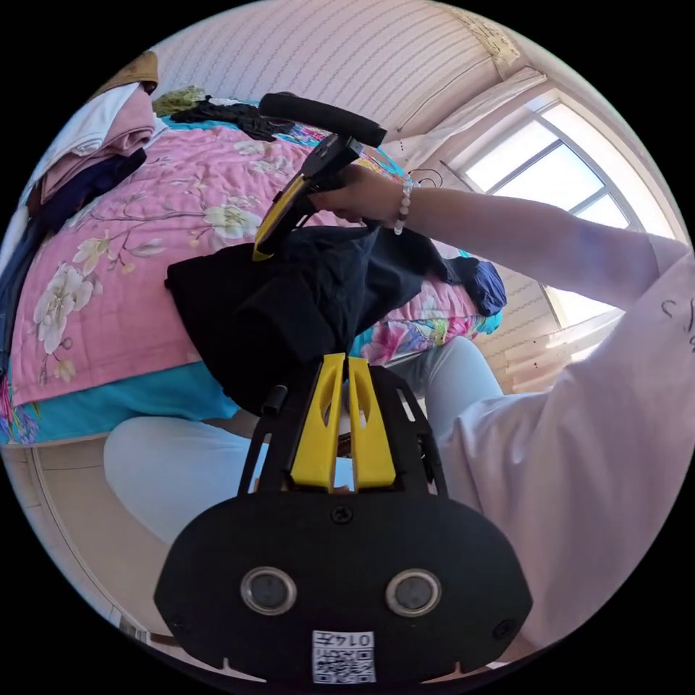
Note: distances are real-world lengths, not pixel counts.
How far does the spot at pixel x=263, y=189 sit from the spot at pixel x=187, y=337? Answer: The distance of the spot at pixel x=187, y=337 from the spot at pixel x=263, y=189 is about 405 mm.
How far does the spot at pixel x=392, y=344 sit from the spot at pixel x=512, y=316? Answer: The distance of the spot at pixel x=512, y=316 from the spot at pixel x=392, y=344 is about 1798 mm.
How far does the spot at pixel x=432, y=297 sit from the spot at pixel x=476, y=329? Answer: The distance of the spot at pixel x=476, y=329 from the spot at pixel x=432, y=297 is about 411 mm.
